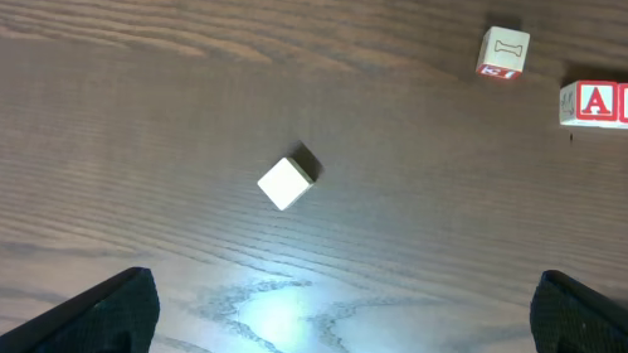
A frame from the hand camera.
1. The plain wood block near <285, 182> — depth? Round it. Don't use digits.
thirteen inches
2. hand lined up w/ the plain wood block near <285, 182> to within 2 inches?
no
